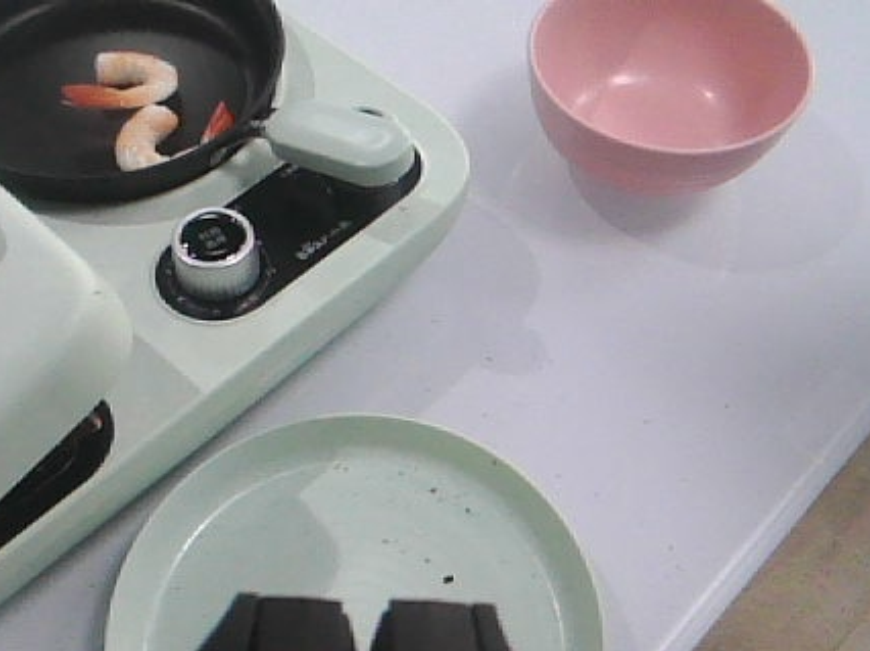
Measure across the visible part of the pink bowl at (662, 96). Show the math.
Real span ≈ 12.5 cm
Edges: (534, 96), (807, 96)
Span in the image = 807 - 534 = 273 px
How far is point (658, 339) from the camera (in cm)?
47.3
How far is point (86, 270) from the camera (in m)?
0.319
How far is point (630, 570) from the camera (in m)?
0.413
